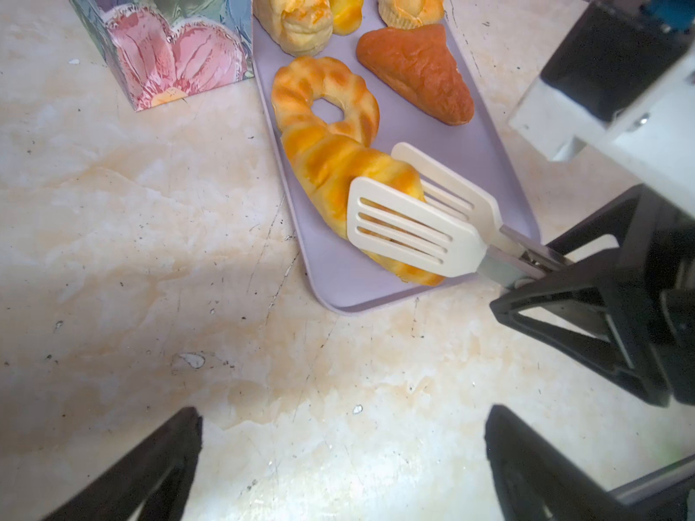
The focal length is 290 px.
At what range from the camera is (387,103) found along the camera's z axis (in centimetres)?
32.5

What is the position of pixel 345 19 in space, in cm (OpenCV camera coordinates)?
(-0.3, -24.5, 31.7)

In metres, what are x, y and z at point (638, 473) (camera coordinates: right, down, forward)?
(0.285, 0.196, 0.294)

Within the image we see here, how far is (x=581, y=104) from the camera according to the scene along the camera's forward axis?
0.108 m

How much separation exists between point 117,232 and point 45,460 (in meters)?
0.134

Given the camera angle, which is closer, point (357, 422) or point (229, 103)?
point (357, 422)

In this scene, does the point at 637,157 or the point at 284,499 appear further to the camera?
the point at 284,499

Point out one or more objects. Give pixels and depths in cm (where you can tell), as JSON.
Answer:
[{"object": "golden braided roll", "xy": [339, 166], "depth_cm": 19.9}, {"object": "ring doughnut", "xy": [326, 99]}]

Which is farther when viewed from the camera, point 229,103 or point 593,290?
point 229,103

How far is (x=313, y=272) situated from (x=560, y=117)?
182 millimetres

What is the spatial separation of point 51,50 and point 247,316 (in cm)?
25.7

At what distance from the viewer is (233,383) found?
0.680 ft

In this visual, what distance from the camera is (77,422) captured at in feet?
0.576

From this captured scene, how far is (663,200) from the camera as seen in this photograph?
0.127 meters

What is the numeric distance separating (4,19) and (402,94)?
0.350 metres

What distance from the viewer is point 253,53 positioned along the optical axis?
0.288 meters

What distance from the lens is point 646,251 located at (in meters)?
0.111

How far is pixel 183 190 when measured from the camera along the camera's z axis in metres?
0.233
